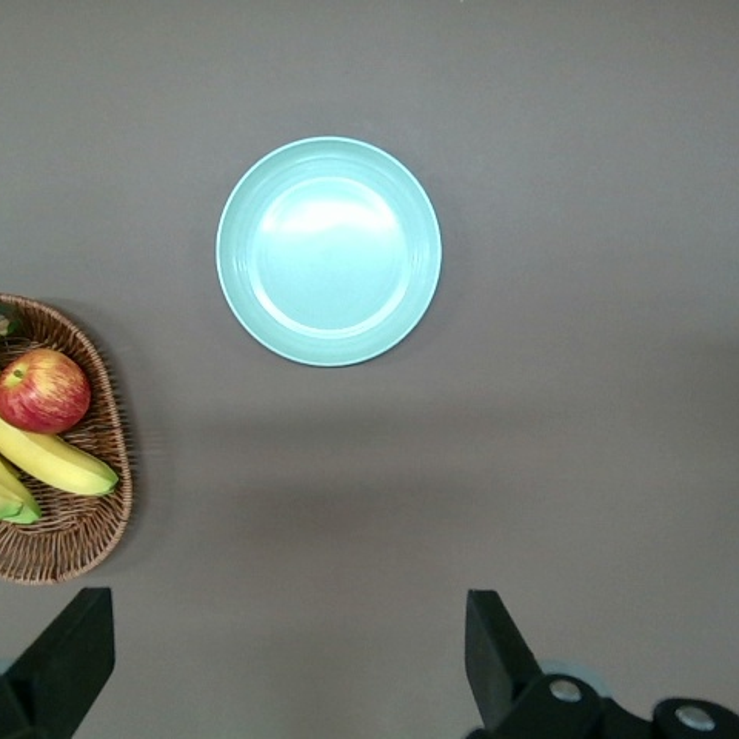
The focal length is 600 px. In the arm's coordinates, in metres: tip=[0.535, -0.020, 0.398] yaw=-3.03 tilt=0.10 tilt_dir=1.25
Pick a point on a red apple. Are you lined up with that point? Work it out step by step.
Red apple: pixel (42, 393)
Going straight down, the gripper lands at: (337, 367)
Error right in the picture ≈ -0.246 m
Error up in the picture ≈ -0.010 m
Picture right, in the arm's axes = (cos(yaw), sin(yaw)) = (cos(-3.03), sin(-3.03)) = (-0.994, -0.111)
Picture up, in the arm's axes = (-sin(yaw), cos(yaw)) = (0.111, -0.994)
Move = error right × picture right + error up × picture up = -0.246 × (-0.994, -0.111) + (-0.010) × (0.111, -0.994) = (0.243, 0.037) m
New position = tip + move = (0.535, -0.020) + (0.243, 0.037) = (0.778, 0.017) m
Length of the move = √(0.243² + 0.037²) = 0.246 m
Lined up (within 0.02 m)? 0.246 ≥ 0.02, so no
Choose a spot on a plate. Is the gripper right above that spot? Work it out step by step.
Plate: pixel (330, 237)
Going straight down, the gripper lands at: (337, 367)
Error right in the picture ≈ -0.005 m
Error up in the picture ≈ 0.116 m
Picture right, in the arm's axes = (cos(yaw), sin(yaw)) = (cos(-3.03), sin(-3.03)) = (-0.994, -0.111)
Picture up, in the arm's axes = (-sin(yaw), cos(yaw)) = (0.111, -0.994)
Move = error right × picture right + error up × picture up = -0.005 × (-0.994, -0.111) + 0.116 × (0.111, -0.994) = (0.018, -0.115) m
New position = tip + move = (0.535, -0.020) + (0.018, -0.115) = (0.553, -0.135) m
Length of the move = √(0.018² + (-0.115)²) = 0.116 m
Lined up (within 0.02 m)? 0.116 ≥ 0.02, so no
